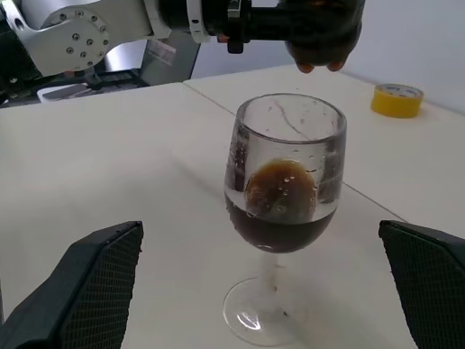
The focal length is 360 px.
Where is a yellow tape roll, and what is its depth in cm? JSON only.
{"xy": [396, 100], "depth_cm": 62.2}
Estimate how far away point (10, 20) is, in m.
0.26
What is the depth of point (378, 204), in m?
0.42
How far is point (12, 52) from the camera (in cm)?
26.1
